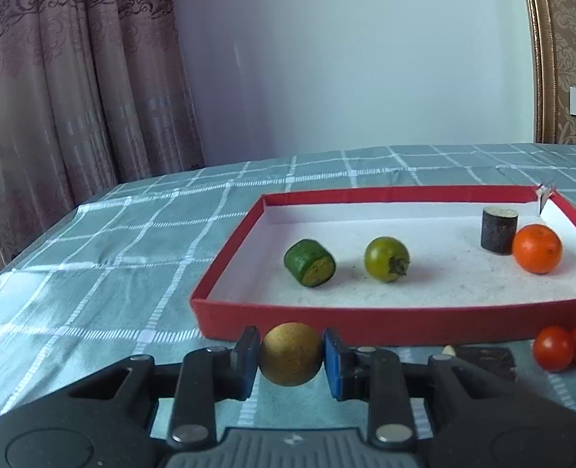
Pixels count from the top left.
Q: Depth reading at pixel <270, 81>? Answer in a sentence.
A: From the viewpoint of this photo, pixel <270, 81> is 116.2cm away.
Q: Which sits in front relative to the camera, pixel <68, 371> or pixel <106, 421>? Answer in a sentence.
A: Of pixel <68, 371> and pixel <106, 421>, the one in front from the camera's view is pixel <106, 421>.
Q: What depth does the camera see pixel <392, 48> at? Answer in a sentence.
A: The range from the camera to pixel <392, 48> is 98.1cm.
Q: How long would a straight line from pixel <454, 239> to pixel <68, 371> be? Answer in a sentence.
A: A string stretched from pixel <454, 239> to pixel <68, 371> would measure 34.6cm.
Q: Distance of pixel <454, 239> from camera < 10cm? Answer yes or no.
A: No.
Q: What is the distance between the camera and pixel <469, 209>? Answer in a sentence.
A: The depth of pixel <469, 209> is 32.9cm.
